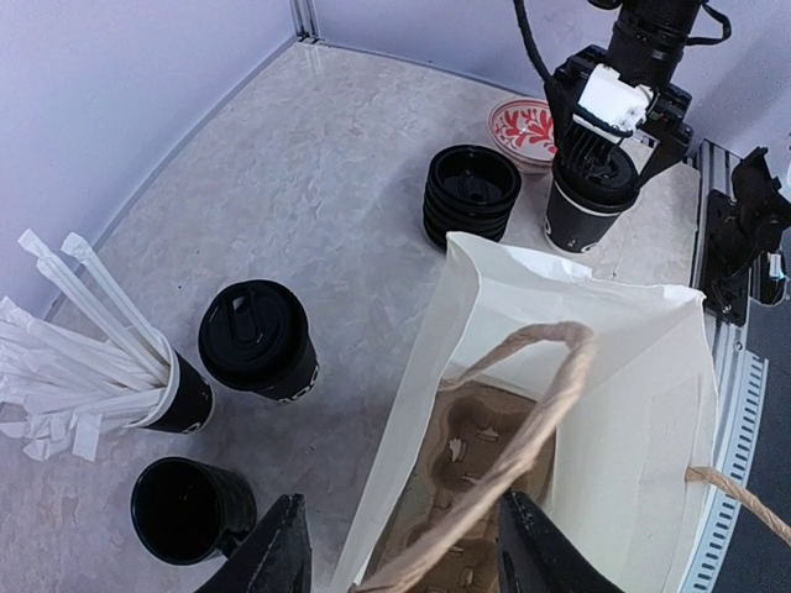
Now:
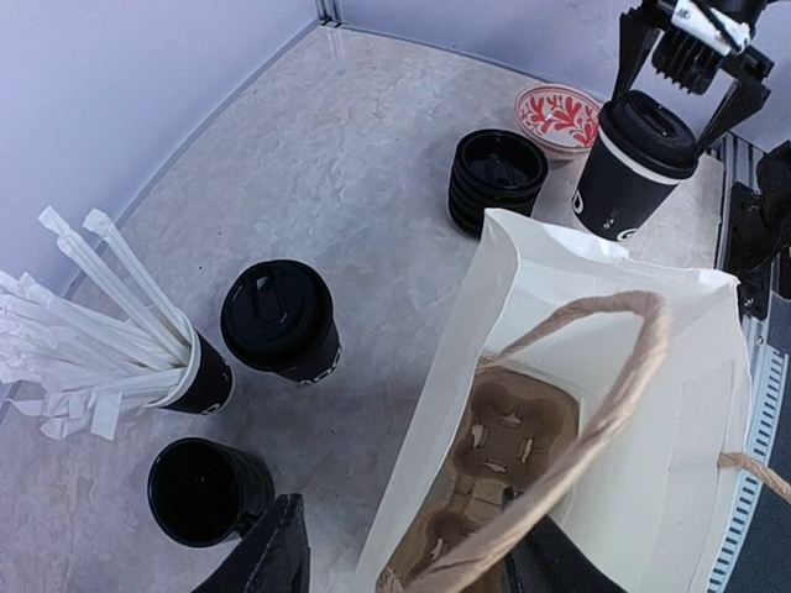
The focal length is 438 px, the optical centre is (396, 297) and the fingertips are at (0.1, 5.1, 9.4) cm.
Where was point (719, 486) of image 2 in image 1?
[687, 500]
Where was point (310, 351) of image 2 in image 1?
[287, 370]
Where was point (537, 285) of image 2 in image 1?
[504, 304]
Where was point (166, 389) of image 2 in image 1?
[146, 410]
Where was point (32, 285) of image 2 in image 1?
[13, 309]
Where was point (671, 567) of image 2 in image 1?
[641, 581]
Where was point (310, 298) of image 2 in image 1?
[285, 318]
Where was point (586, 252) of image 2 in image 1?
[549, 272]
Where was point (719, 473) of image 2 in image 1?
[687, 487]
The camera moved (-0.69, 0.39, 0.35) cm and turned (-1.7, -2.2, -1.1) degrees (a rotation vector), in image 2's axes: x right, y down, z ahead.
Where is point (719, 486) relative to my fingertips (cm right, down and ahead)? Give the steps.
Same point in image 1: (687, 500)
Lens distortion: too large to triangulate
Depth ≈ 11.5 cm
Right of the camera ≈ 11.5 cm
Down from the camera ≈ 6.7 cm
Offset = (right, down, depth) − fingertips = (11.5, 6.7, 11.5) − (0.1, 5.1, 9.4) = (11.4, 1.6, 2.1) cm
Between the fingers? no
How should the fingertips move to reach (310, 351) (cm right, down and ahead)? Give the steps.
Same point in image 1: (287, 370)
Lens distortion: small
Corrected for the turn = (287, 370) rotated by (1.7, 2.2, 1.1) degrees = (304, 354)
Parallax in x = 304 − 310 = -6 px, too small to triangulate
Depth ≈ 31.0 cm
Right of the camera = (x − centre x) × depth / focal length = (310 − 396) × 31.0 / 438 = -6.1 cm
Down from the camera = (y − centre y) × depth / focal length = (351 − 297) × 31.0 / 438 = 3.8 cm
Offset = (right, down, depth) − fingertips = (-6.1, 3.8, 31.0) − (0.1, 5.1, 9.4) = (-6.2, -1.3, 21.6) cm
Between the fingers? no
